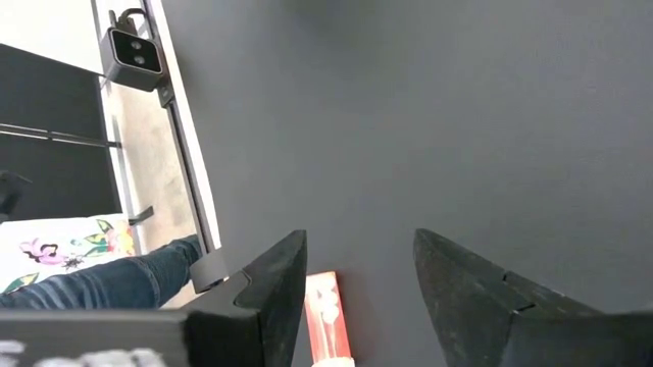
Q1. how far away is point (258, 47) from the camera in this shot
A1. About 0.269 metres

Q2. what depth is point (464, 149) at
A2. About 0.179 metres

Q3. Is point (300, 163) less than 0.5 metres out from the lens?
A3. Yes

Q4. For this image, determine the depth of point (578, 272).
A4. About 0.149 metres

